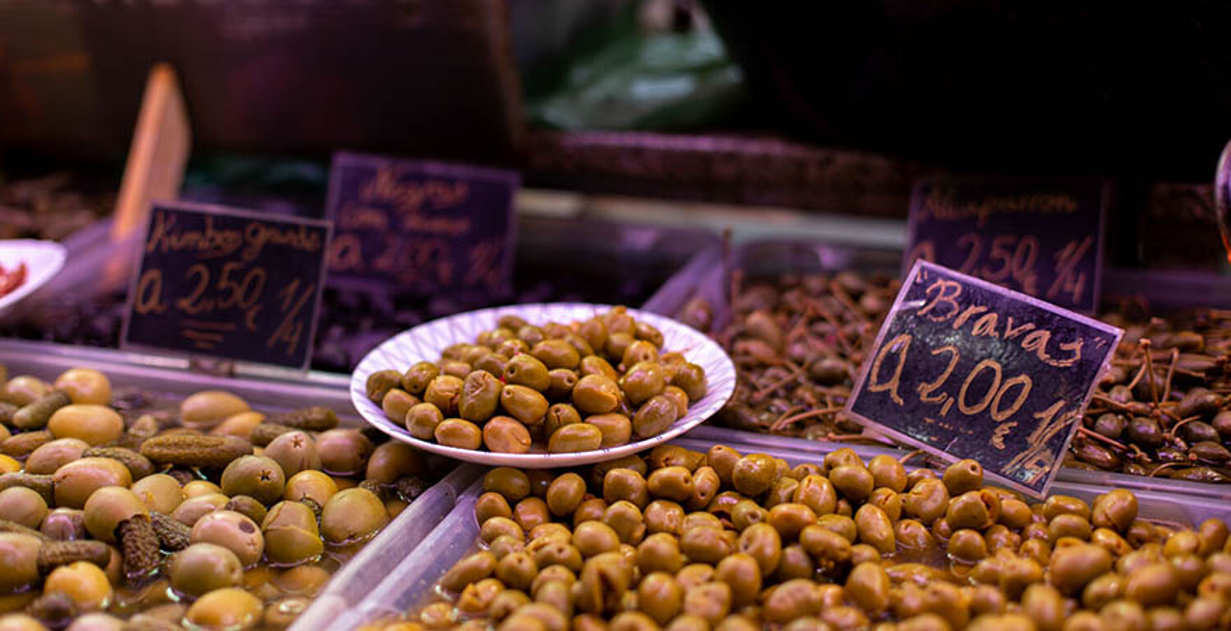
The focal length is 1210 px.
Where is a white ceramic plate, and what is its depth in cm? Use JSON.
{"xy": [539, 314], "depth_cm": 71.2}
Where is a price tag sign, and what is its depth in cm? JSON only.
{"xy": [981, 375], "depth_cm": 57.7}
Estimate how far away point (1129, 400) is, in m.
0.618
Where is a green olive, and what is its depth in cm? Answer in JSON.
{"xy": [87, 480], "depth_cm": 56.3}
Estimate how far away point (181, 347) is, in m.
0.703
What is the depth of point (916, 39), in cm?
65.5
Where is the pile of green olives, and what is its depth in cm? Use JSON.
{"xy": [546, 388], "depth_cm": 58.5}
